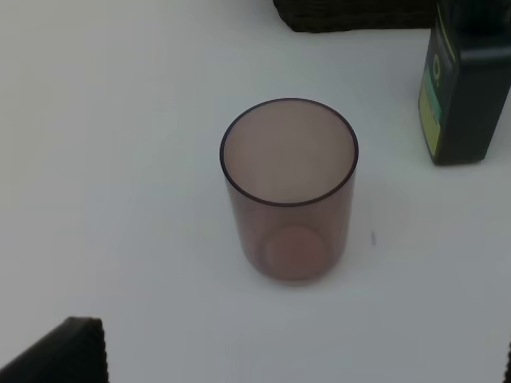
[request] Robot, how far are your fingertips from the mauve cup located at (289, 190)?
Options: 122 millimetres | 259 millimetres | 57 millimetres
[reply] 259 millimetres
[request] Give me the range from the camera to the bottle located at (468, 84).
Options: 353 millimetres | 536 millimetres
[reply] 353 millimetres
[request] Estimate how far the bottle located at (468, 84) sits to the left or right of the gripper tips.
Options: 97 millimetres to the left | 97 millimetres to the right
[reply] 97 millimetres to the right
